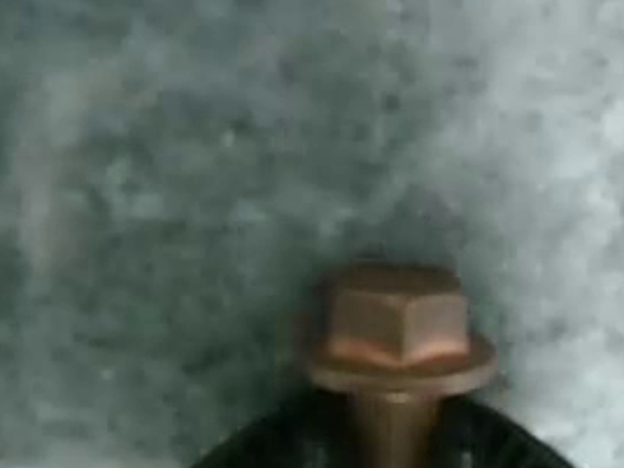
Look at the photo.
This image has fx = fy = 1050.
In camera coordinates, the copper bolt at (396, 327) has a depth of 10.2 centimetres.
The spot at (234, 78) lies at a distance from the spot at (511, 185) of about 3.2 centimetres.
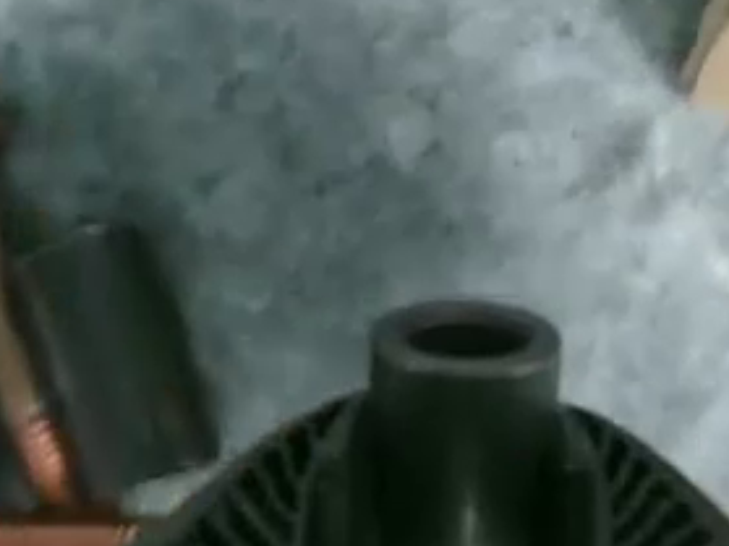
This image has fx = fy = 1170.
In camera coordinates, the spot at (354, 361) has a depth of 15.9 centimetres.
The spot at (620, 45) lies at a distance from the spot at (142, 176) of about 6.7 centimetres.
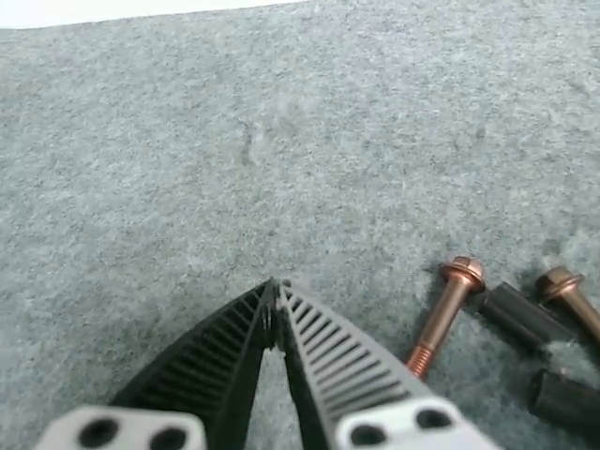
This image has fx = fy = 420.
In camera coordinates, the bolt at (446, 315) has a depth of 18.1 centimetres.
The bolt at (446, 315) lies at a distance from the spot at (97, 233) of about 19.8 centimetres.
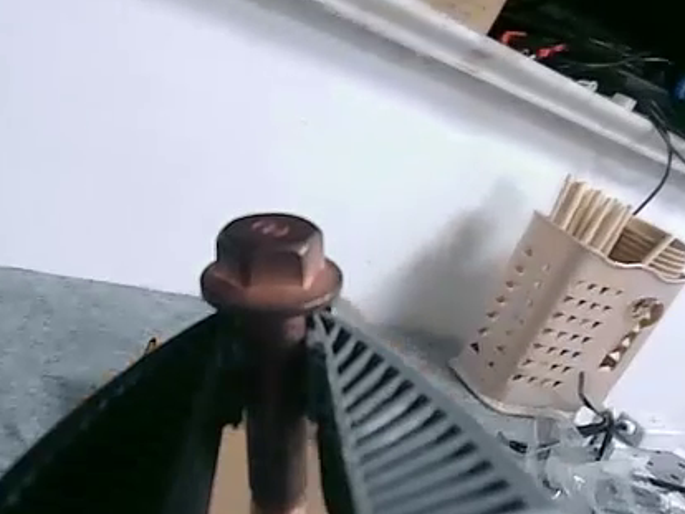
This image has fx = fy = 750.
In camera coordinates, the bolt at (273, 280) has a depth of 11.6 centimetres.
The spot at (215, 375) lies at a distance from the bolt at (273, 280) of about 1.7 centimetres.
